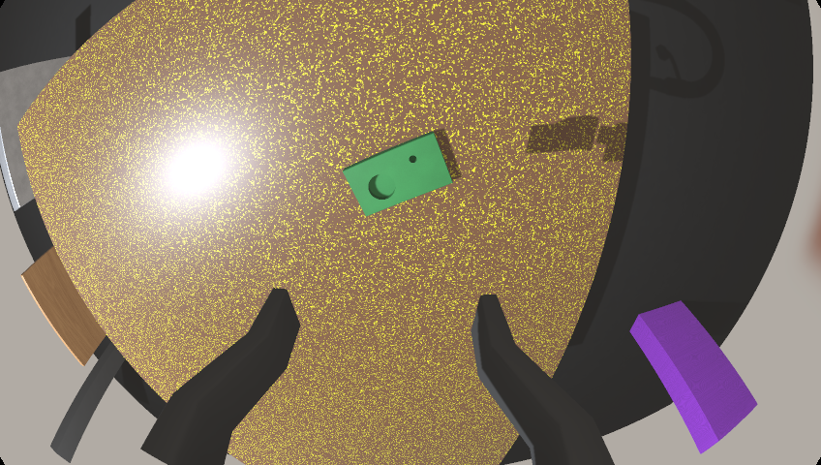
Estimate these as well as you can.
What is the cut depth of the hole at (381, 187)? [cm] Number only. 0.6
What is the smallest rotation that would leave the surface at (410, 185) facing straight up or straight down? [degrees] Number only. 0
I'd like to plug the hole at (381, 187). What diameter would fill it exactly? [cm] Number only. 2.3
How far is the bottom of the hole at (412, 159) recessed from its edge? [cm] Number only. 0.8
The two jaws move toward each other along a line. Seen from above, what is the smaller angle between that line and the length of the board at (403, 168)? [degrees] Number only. 23
